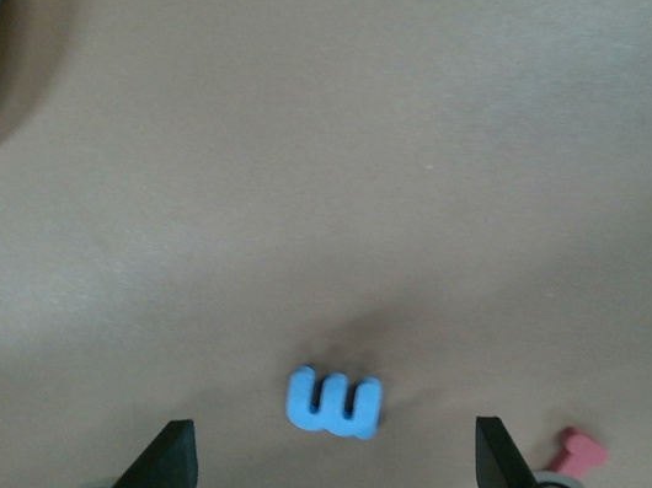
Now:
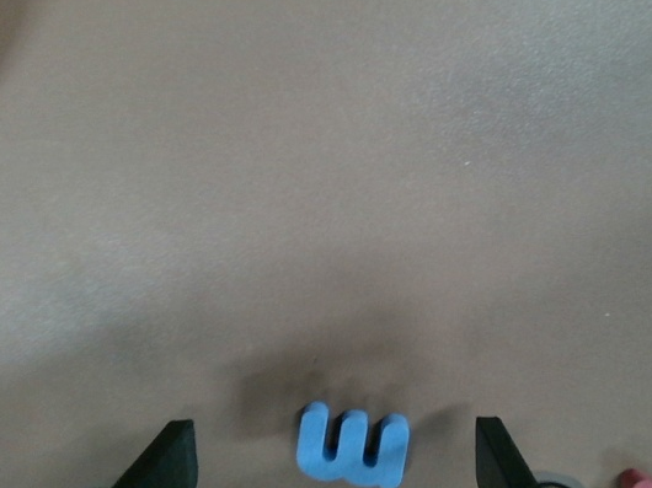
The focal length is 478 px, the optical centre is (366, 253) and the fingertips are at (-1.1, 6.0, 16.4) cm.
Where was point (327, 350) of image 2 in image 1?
[316, 324]
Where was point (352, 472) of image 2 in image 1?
[333, 424]
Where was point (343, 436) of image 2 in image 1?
[326, 395]
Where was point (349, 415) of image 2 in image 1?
[331, 377]
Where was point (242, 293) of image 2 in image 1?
[244, 274]
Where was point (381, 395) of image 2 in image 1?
[359, 360]
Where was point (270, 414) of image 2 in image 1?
[265, 376]
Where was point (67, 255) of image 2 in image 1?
[99, 241]
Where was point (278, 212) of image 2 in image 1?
[274, 207]
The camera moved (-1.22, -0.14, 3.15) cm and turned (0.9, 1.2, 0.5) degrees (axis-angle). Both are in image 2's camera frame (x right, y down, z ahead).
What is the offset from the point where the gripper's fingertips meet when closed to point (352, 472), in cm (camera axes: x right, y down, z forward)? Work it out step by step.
Same point in image 1: (333, 424)
Lens distortion: small
Without the rotation = (333, 424) rotated by (-0.9, -1.2, -0.5) degrees = (324, 433)
Parallax in y = 433 - 472 = -39 px
Pixels from centre = 433 - 253 = 180 px
Depth = (focal length × move down - pixels from centre × move ahead) / parallax = (478 × (-0.14) - 180 × 3.15) / (-39) = (-66.92 - 567) / (-39) = -633.92 / (-39) = 16.3 cm
Right of the camera = (x - centre x) × depth / focal length = (352 - 366) × 16.3 / 478 = -0.5 cm
Down from the camera = (y - centre y) × depth / focal length = (472 - 253) × 16.3 / 478 = 7.5 cm
From the fingertips = (right, down, depth) - fingertips = (-0.5, 7.5, 16.3) - (-1.1, 6.0, 16.4) = (0.6, 1.5, -0.1) cm
Between the fingers? maybe
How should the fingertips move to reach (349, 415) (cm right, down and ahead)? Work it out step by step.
Same point in image 1: (331, 377)
Lens distortion: small
Without the rotation = (331, 377) rotated by (-0.9, -1.2, -0.5) degrees = (322, 386)
Parallax in y = 386 - 415 = -29 px
Pixels from centre = 386 - 253 = 133 px
Depth = (focal length × move down - pixels from centre × move ahead) / parallax = (478 × (-0.14) - 133 × 3.15) / (-29) = (-66.92 - 418.95) / (-29) = -485.87 / (-29) = 16.8 cm
Right of the camera = (x - centre x) × depth / focal length = (349 - 366) × 16.8 / 478 = -0.6 cm
Down from the camera = (y - centre y) × depth / focal length = (415 - 253) × 16.8 / 478 = 5.7 cm
From the fingertips = (right, down, depth) - fingertips = (-0.6, 5.7, 16.8) - (-1.1, 6.0, 16.4) = (0.5, -0.3, 0.4) cm
Between the fingers? yes
